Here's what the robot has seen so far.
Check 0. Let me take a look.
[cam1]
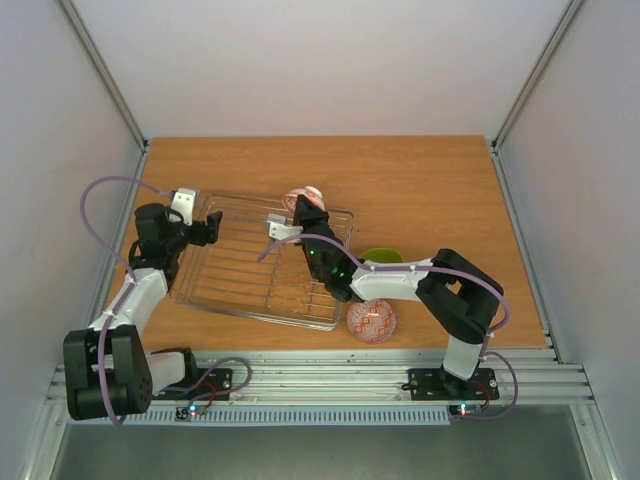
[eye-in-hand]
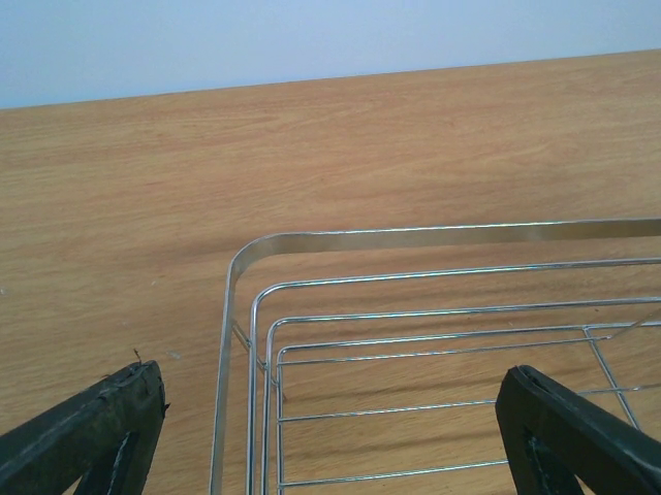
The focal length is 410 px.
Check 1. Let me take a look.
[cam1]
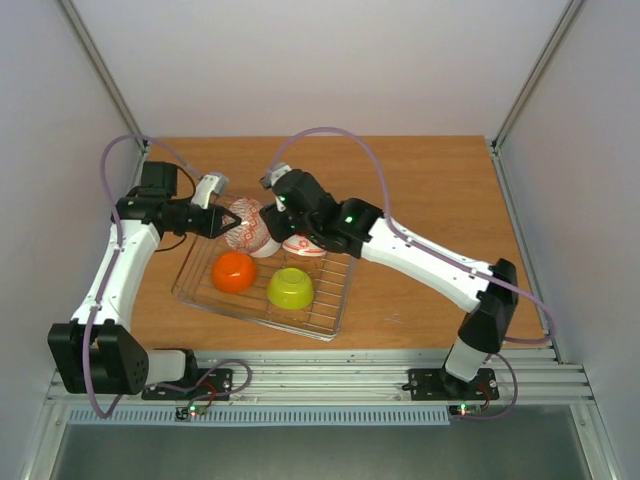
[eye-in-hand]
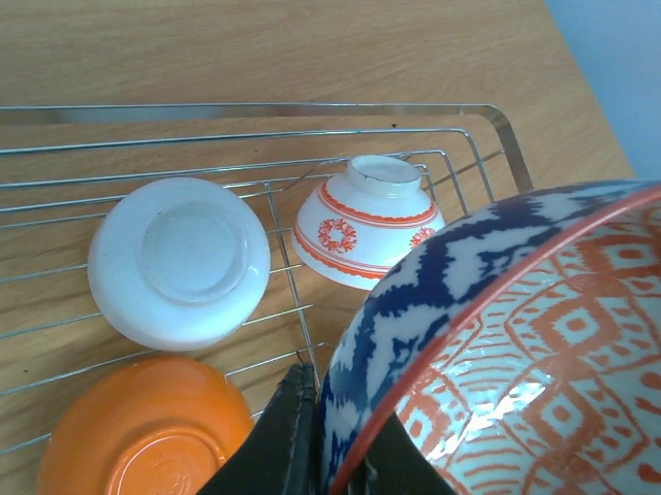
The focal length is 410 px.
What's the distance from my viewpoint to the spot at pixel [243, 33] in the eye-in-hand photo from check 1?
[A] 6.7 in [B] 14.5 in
[B] 14.5 in
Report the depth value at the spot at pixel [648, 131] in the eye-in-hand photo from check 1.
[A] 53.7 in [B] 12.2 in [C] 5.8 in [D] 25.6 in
[D] 25.6 in
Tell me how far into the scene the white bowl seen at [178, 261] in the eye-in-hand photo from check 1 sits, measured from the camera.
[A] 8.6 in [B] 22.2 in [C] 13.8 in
[A] 8.6 in
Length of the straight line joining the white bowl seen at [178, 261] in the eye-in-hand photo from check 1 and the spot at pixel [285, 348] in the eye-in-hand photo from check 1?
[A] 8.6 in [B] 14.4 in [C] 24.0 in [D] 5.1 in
[D] 5.1 in
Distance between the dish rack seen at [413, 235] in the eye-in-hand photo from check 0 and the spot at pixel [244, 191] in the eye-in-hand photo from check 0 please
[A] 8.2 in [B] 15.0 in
[A] 8.2 in
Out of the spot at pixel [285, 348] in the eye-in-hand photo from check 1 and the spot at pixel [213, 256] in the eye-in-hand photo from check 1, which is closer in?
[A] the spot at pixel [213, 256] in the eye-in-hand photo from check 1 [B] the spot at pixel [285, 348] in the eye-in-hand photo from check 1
[A] the spot at pixel [213, 256] in the eye-in-hand photo from check 1
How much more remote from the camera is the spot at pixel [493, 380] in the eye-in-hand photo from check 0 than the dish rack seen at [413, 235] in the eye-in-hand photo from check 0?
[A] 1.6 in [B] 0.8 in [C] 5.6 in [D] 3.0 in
[D] 3.0 in
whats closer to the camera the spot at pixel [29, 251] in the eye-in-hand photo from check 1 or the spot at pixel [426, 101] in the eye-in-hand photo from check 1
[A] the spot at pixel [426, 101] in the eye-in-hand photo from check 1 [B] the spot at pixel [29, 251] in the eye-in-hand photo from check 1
[B] the spot at pixel [29, 251] in the eye-in-hand photo from check 1
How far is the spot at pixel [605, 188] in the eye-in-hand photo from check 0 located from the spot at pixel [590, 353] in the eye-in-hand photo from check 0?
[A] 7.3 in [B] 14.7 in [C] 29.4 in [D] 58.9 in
[A] 7.3 in
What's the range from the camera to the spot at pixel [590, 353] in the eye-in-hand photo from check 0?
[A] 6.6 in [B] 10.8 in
[B] 10.8 in
